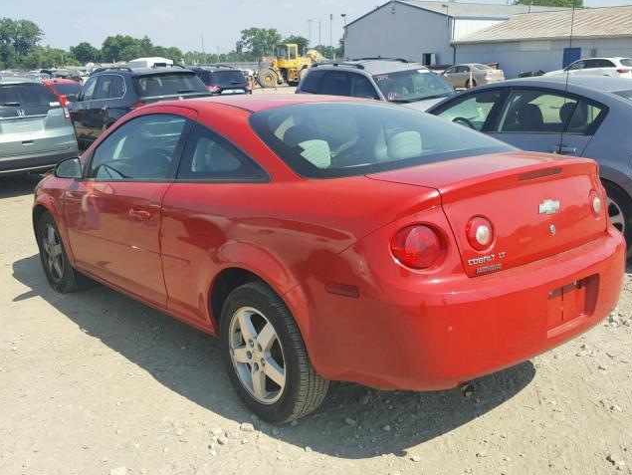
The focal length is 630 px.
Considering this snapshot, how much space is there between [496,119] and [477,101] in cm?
40

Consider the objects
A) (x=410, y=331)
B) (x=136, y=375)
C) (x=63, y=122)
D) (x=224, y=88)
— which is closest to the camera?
(x=410, y=331)

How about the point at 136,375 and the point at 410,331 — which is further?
the point at 136,375

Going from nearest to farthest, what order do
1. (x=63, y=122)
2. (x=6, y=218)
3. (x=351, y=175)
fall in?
(x=351, y=175) < (x=6, y=218) < (x=63, y=122)

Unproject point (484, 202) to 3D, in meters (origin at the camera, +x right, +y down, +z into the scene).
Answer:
(0.69, -0.14, 2.58)

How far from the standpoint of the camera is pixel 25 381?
12.1ft

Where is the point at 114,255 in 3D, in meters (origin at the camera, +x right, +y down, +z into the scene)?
(-1.31, 0.12, 4.09)

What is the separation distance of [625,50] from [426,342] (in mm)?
43452

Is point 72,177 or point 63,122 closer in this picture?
point 72,177

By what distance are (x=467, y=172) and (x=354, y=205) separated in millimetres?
527

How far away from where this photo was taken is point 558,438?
2912 millimetres

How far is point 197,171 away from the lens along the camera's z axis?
11.4 ft

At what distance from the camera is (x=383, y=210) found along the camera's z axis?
248 cm

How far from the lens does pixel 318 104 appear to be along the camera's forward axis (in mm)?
3685

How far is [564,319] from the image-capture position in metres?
2.78

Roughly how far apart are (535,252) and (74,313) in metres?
3.51

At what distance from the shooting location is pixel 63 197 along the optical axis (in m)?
4.69

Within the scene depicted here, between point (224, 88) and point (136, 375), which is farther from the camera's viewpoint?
point (224, 88)

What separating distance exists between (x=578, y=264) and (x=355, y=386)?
1.36 metres

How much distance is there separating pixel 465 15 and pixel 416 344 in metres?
58.1

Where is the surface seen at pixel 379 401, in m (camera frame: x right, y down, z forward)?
(0.34, 0.86, 3.30)

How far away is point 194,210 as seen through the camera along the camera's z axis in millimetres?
3309

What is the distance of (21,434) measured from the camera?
3.17 m
